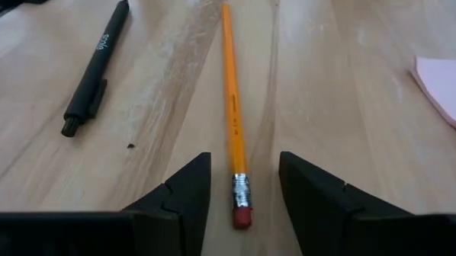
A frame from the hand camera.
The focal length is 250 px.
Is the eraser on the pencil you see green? No, it's reddish.
Figure out the three-component gripper-frame offset to the orange pencil near (232, 112). I need it in mm. 5 to the left; 14 up; 28 forward
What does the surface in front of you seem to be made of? It seems to be made of light wood with visible grain.
right of the claw: the black pen near (97, 56)? No.
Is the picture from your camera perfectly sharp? No, the picture is somewhat soft and low in detail.
